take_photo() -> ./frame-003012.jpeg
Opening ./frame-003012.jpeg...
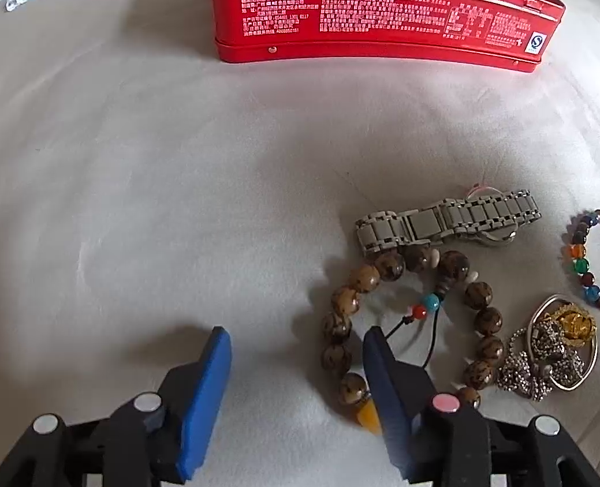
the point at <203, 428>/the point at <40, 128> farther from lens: the point at <40, 128>
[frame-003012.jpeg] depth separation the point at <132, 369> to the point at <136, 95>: 0.064 meters
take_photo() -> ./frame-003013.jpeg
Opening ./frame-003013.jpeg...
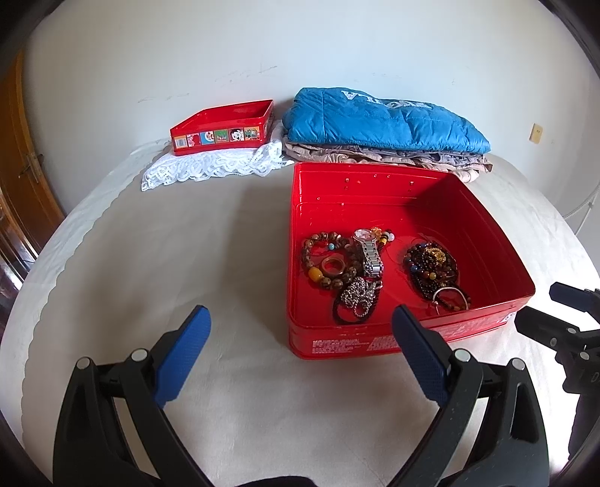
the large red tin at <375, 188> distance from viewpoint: 0.318 meters
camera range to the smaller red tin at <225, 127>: 0.423 meters
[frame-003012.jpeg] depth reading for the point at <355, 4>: 0.166 meters
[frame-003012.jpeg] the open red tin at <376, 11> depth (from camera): 0.170 meters
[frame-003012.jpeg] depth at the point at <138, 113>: 0.174 meters
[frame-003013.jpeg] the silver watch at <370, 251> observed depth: 0.240 meters
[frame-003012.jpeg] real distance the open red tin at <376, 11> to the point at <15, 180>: 0.230 meters
